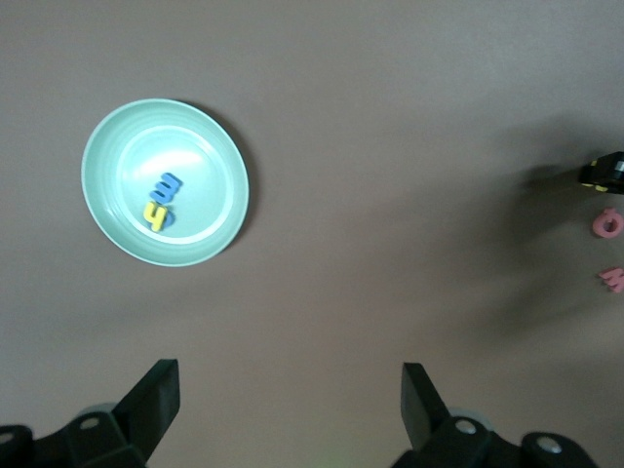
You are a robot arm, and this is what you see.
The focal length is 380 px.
If you stretched a string from point (245, 454) straight to the green plate at (225, 210), how long would it be in inches? Round it. Write numbers in words.
Answer: fifteen inches
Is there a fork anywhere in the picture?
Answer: No, there is no fork in the picture.
Along the viewing direction, how far away is point (480, 233) in inches? Round it. Write numbers in words.
Answer: nineteen inches
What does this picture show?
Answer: A robot's view down onto a plain surface shows black gripper fingers, a pale green plate with small blue and yellow pieces on it, and pink pieces near a black object at the right edge.
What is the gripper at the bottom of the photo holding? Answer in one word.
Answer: Nothing
What's the z-distance of the green plate at (225, 210) from the camera in inches? Round it. Write numbers in words.
Answer: nineteen inches
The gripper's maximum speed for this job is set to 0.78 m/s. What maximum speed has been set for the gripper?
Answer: 0.78 m/s
How much further away from here is point (245, 454) than point (200, 221) in inches? Round it. Write numbers in words.
Answer: four inches
